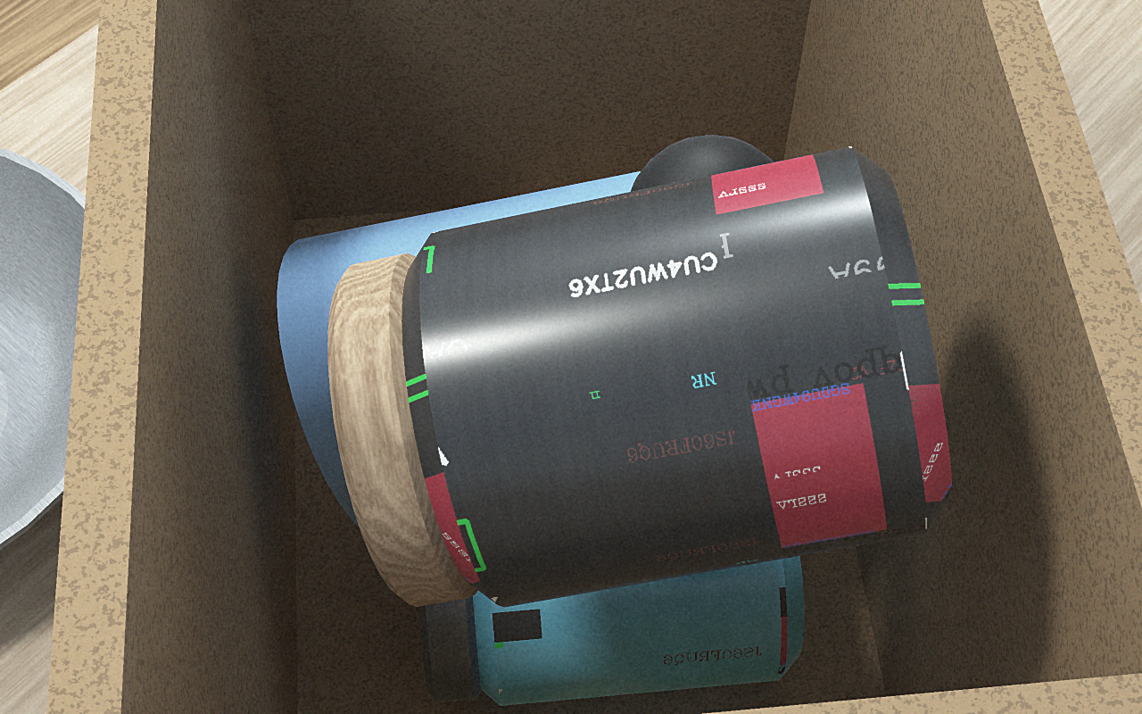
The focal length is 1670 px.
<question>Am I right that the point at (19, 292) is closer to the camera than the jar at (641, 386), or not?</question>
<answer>No.</answer>
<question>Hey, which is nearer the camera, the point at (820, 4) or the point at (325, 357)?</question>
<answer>The point at (325, 357).</answer>
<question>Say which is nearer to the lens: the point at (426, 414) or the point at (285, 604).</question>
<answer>The point at (426, 414).</answer>
